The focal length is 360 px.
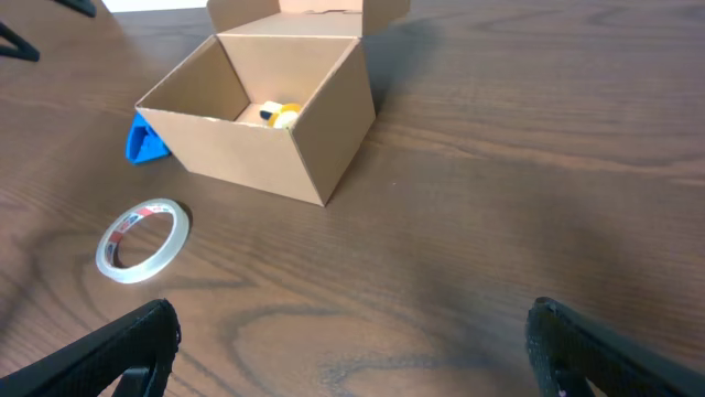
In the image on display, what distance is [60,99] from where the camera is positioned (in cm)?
63.4

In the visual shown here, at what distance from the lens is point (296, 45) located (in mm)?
379

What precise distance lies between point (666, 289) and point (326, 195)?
269 mm

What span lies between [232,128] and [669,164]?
36.9 centimetres

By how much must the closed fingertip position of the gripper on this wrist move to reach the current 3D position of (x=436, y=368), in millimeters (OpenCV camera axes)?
(59, 81, 145)

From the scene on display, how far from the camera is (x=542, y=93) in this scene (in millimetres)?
381

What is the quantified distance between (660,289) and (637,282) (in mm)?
13

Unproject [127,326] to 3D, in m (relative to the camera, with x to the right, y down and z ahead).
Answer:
(-0.046, 0.027, 0.074)

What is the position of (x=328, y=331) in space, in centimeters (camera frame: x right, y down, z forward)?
(-1.6, 10.3, 27.2)

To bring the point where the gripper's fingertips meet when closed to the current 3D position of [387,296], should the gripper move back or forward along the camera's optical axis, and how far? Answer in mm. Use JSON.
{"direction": "forward", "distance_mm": 185}

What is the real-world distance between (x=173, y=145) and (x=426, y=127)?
0.27m

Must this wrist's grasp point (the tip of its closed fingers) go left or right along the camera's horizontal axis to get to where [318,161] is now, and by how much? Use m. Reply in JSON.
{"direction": "left", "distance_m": 0.027}

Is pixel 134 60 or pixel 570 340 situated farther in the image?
pixel 134 60

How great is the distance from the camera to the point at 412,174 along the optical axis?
13.79 inches

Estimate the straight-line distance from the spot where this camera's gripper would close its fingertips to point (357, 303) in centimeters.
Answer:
19.3

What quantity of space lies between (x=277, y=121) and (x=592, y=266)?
33.1 centimetres

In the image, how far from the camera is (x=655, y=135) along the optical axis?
31.7 cm

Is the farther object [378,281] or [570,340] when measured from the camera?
[378,281]

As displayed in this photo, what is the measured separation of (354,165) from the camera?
37.5cm

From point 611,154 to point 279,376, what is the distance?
13.20 inches

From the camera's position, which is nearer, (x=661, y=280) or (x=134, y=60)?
(x=661, y=280)

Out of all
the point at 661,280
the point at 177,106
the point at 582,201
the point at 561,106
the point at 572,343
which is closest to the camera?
the point at 572,343

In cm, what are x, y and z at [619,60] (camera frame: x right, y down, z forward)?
(29.7, -15.0, 38.8)

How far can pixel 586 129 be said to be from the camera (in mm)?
338

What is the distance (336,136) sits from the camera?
0.34 m

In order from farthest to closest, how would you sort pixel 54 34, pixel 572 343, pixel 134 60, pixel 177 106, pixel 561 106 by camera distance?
1. pixel 54 34
2. pixel 134 60
3. pixel 177 106
4. pixel 561 106
5. pixel 572 343

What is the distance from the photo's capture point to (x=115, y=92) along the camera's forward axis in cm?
60.5
